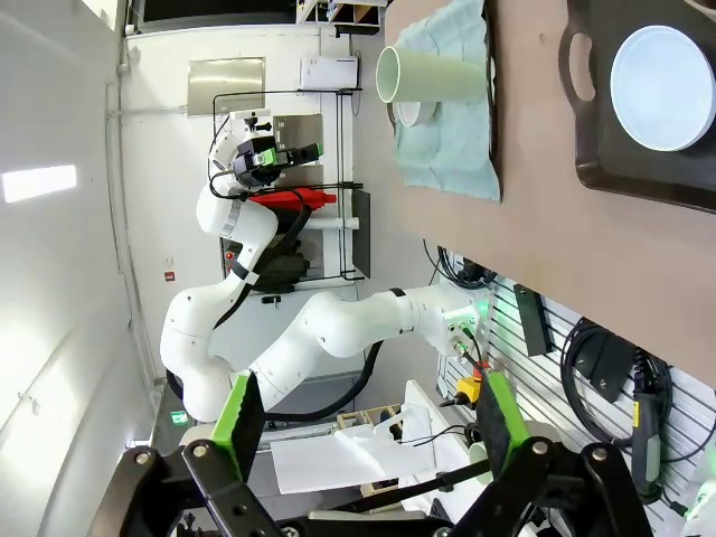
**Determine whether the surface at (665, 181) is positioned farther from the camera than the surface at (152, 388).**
Nope

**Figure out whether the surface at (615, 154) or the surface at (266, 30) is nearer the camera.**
The surface at (615, 154)

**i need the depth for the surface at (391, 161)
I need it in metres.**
3.25 metres

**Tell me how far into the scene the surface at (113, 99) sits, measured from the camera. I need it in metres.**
3.27 metres

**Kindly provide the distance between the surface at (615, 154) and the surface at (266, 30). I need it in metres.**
4.22 metres

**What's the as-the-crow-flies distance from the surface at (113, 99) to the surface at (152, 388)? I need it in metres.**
3.20 metres

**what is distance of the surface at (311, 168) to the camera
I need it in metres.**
4.24 metres

